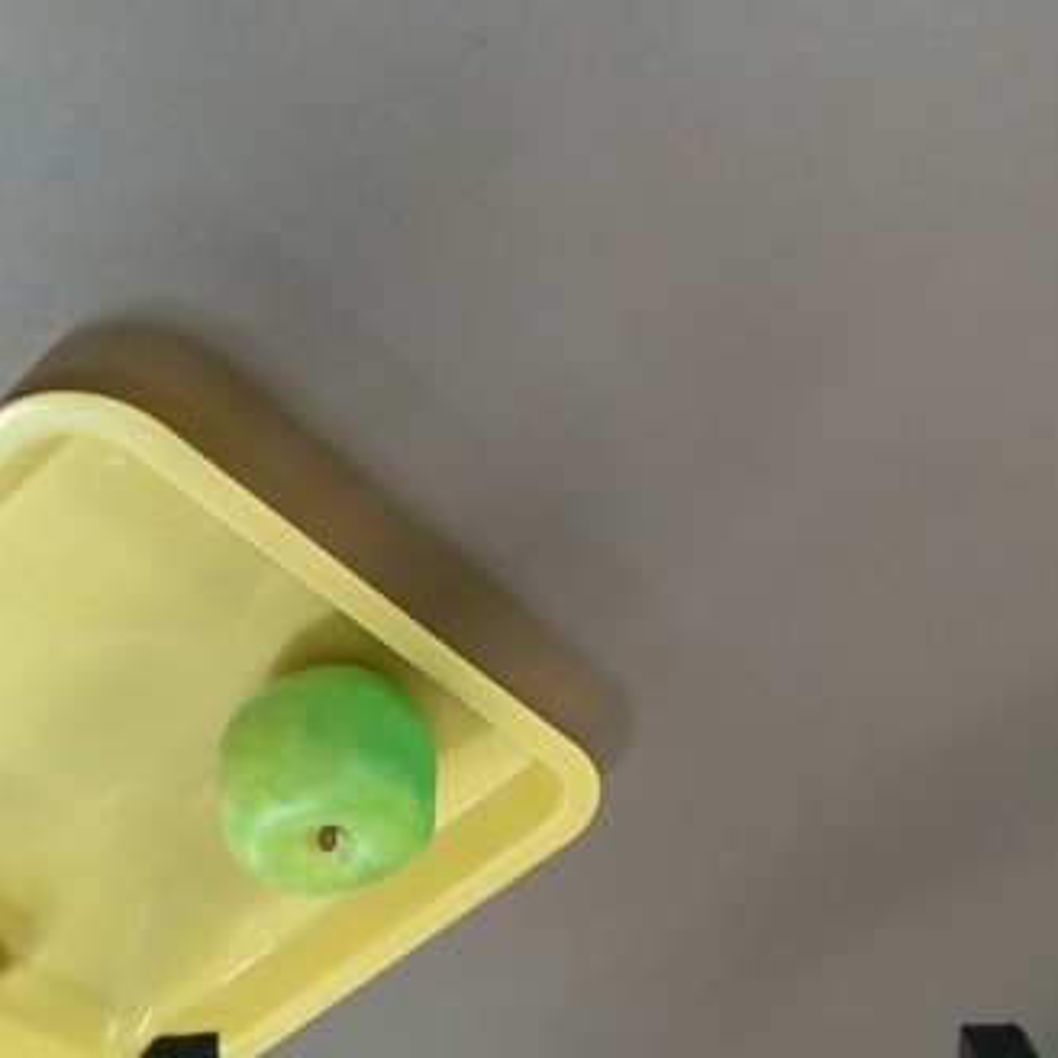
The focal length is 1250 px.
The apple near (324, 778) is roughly 7 cm across.
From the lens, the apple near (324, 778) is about 42 cm away.
